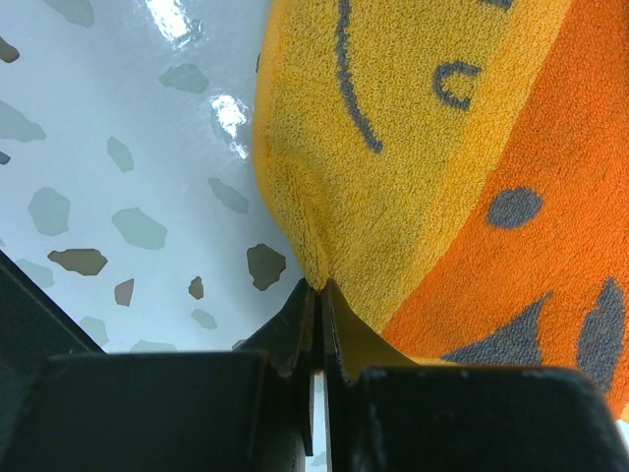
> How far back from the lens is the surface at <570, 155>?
128 mm.
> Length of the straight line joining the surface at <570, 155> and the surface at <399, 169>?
58 mm.
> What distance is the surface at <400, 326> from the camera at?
151 mm.
